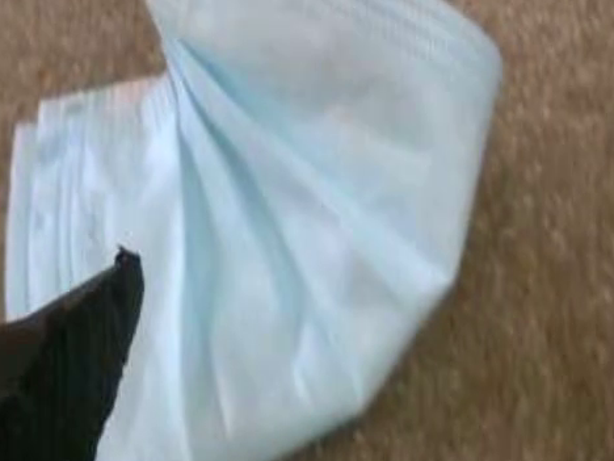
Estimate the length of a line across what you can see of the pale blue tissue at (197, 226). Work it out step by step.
True size ≈ 11.2 cm
Opposite edges: (15, 128), (410, 342)
Size in pixels = √((410 - 15)² + (342 - 128)²) = 449 px
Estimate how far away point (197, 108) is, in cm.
15.0
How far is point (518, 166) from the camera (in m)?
0.171
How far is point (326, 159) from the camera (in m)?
0.139
